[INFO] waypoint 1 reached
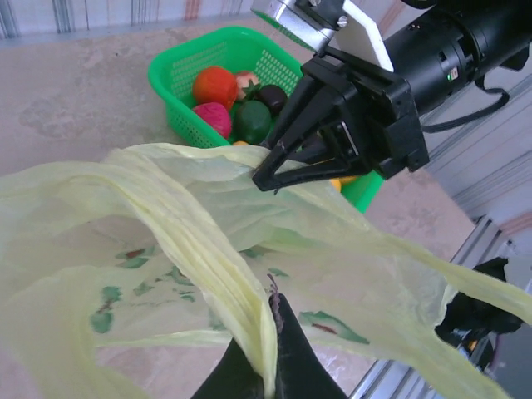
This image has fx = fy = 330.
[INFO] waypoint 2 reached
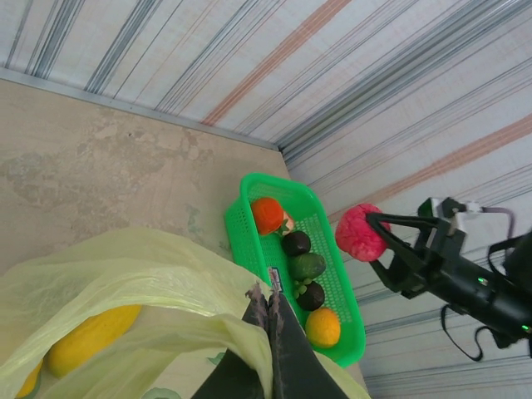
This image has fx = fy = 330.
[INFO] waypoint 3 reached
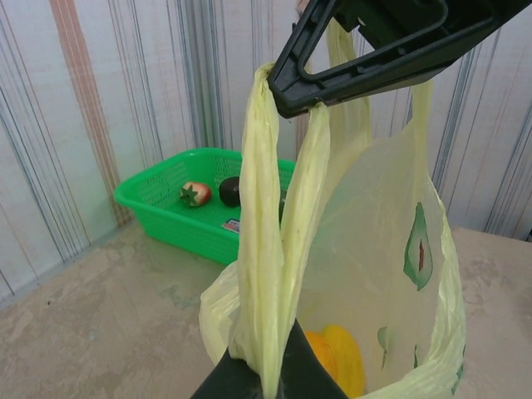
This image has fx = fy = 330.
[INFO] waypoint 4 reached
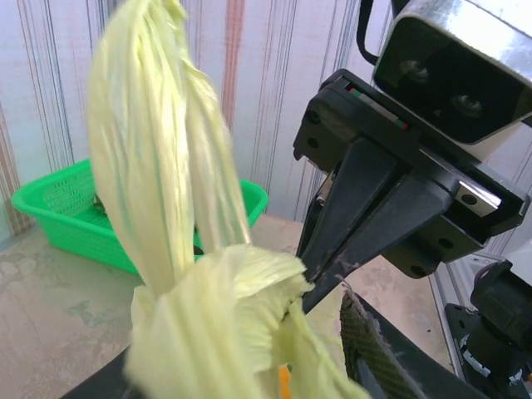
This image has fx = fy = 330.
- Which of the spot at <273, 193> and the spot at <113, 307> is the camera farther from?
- the spot at <273, 193>
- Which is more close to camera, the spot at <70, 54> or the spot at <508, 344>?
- the spot at <508, 344>
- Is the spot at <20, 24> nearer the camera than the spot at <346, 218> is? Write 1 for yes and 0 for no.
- 0
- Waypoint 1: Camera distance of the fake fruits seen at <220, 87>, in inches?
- 20.9 inches
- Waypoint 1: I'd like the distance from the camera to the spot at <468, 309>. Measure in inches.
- 18.9 inches
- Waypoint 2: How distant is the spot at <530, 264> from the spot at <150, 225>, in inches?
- 19.7 inches
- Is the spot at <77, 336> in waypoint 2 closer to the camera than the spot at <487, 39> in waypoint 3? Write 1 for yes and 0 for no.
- 1
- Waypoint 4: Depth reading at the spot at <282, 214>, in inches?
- 31.1 inches
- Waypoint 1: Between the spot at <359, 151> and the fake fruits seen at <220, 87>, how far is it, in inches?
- 14.9 inches
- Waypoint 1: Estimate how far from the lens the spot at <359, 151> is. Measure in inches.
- 8.2 inches
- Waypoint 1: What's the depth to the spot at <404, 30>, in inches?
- 8.1 inches
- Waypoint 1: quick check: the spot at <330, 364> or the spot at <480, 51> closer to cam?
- the spot at <480, 51>
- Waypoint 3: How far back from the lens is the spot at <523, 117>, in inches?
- 21.4 inches
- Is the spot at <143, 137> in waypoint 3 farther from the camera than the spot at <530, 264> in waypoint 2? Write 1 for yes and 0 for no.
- 1
